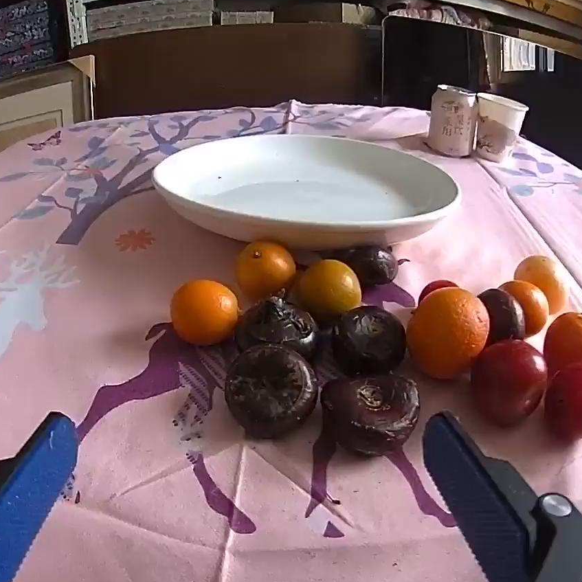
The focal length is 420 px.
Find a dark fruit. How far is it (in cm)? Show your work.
Pixel: (272, 381)
Edge pixels: (238, 355), (302, 423)
Apparent span = √((302 − 238)² + (423 − 355)²) = 93 px
Actual span ≈ 4.2 cm
Depth = focal length × actual span ÷ apparent span = 420 × 4.2 ÷ 93 = 19.0 cm
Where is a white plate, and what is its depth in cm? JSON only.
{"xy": [314, 192], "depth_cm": 37.3}
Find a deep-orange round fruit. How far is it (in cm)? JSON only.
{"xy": [447, 328], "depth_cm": 18.4}
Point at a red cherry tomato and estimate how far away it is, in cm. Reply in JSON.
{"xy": [577, 387], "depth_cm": 15.4}
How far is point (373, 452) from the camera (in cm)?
16.5
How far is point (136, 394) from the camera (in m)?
0.206
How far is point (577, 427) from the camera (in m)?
0.150
